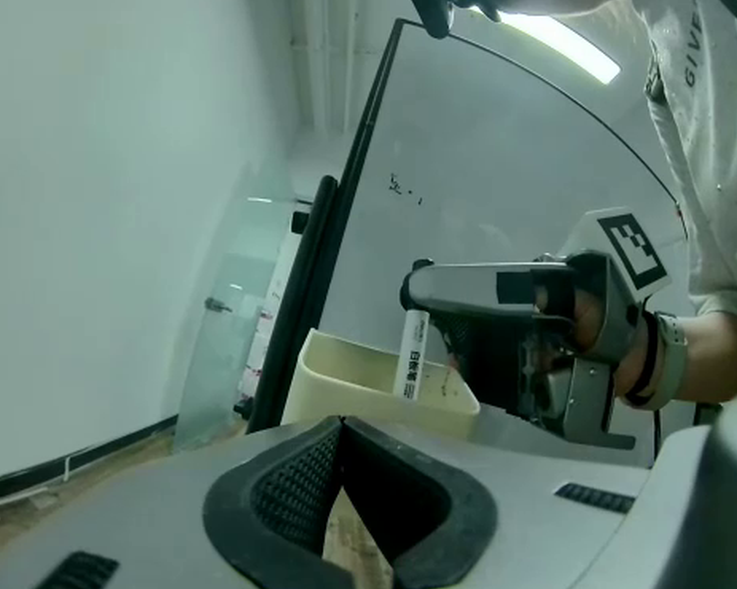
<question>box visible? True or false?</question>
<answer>True</answer>
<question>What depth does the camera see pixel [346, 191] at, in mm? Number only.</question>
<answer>262</answer>
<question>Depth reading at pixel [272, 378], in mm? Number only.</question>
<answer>199</answer>
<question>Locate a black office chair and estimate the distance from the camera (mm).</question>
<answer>Not in the image</answer>
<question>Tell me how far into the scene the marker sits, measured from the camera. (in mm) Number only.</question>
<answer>152</answer>
